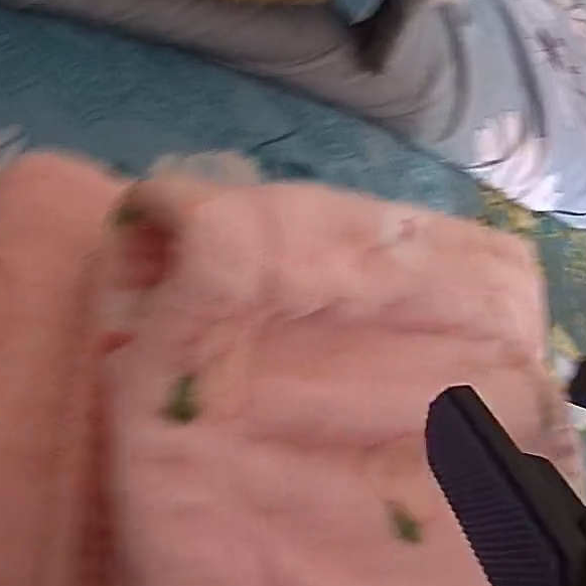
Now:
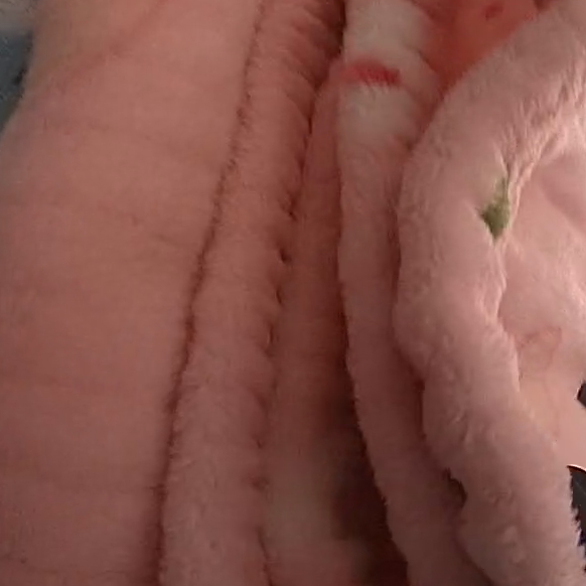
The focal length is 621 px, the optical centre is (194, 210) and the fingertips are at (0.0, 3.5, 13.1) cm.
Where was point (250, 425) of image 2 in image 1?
[80, 547]
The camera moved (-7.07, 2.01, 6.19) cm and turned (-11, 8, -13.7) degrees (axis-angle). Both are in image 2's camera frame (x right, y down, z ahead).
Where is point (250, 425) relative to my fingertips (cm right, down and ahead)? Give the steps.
Match in image 1: (80, 547)
Lens distortion: too large to triangulate
Estimated depth ≈ 8.2 cm
Right of the camera ≈ 0.8 cm
Down from the camera ≈ 3.0 cm
From the fingertips = (right, down, depth) − fingertips = (0.8, 3.0, 8.2) − (0.0, 3.5, 13.1) = (0.8, -0.5, -4.9) cm
If I closed now, would that point be between the fingertips? maybe
